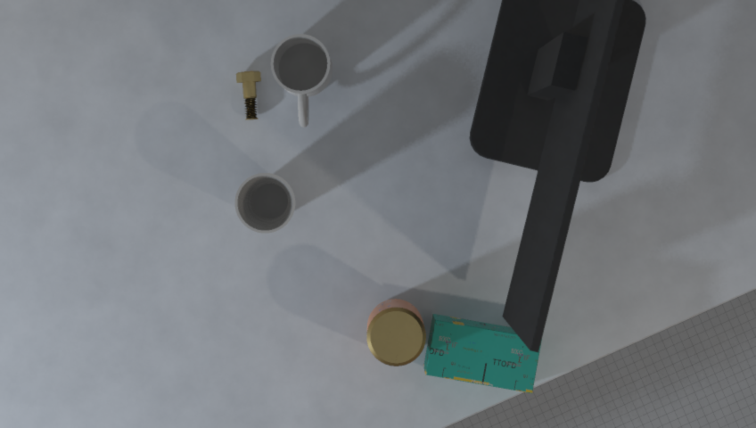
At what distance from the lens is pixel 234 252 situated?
1992mm

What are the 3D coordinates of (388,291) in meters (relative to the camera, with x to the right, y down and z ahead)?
(0.012, 0.091, 1.994)

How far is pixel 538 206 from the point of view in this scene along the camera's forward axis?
180.4 cm

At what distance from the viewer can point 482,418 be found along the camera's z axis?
8.800 feet

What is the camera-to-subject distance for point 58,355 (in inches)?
78.57

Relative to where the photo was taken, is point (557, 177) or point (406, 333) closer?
point (557, 177)

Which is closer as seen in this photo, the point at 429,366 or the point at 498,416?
the point at 429,366

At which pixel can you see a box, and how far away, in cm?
(480, 354), 191.7 cm

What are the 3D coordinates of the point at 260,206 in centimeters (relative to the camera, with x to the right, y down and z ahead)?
(-13.8, -0.9, 198.7)

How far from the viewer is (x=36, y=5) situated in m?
1.983

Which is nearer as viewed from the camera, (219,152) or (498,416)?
(219,152)

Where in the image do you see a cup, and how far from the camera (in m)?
[265, 202], 1.986 m

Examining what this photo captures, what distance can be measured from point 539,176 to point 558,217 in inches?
10.82

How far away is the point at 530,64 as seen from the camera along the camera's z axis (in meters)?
1.976

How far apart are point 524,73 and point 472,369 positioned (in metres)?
0.352

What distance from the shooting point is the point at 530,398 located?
2.681 meters

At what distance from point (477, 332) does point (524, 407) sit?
0.794 meters

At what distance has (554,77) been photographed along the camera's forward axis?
1707 millimetres

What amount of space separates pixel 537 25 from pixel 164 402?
62.4 cm
